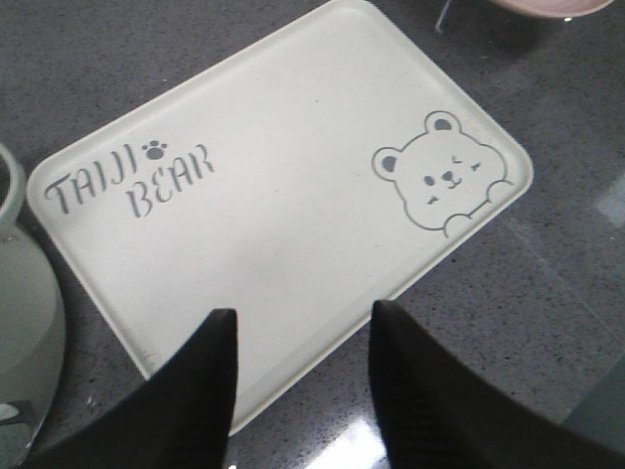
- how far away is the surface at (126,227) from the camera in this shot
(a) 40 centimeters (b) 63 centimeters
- a
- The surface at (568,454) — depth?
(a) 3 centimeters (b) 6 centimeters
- b
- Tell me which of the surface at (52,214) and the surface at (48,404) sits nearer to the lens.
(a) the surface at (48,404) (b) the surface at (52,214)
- a
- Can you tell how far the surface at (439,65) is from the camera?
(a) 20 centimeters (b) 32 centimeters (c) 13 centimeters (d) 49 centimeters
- d
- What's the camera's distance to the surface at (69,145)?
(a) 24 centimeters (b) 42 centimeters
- b
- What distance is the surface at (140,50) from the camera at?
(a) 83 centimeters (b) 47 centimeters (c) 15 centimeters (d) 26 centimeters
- b
